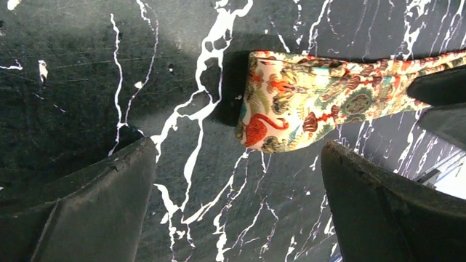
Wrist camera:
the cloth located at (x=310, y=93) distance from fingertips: 45 millimeters
